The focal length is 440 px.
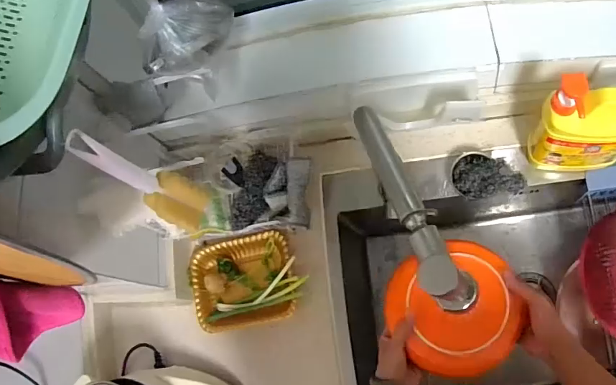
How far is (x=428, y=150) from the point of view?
0.672 m

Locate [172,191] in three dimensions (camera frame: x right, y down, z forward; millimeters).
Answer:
(-138, -1, 431)

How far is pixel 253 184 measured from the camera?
678 millimetres

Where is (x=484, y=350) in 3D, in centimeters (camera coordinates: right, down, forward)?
(21.9, 21.1, 51.9)

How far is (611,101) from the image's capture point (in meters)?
0.419

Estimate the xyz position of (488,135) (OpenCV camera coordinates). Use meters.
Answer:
(0.285, -0.093, 0.661)

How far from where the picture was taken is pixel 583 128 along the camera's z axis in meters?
0.455

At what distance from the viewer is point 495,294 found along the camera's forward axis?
53.6 cm

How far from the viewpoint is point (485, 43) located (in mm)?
577

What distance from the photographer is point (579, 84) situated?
15.92 inches

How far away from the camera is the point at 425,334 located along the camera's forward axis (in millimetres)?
538

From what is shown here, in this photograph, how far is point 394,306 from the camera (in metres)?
0.569
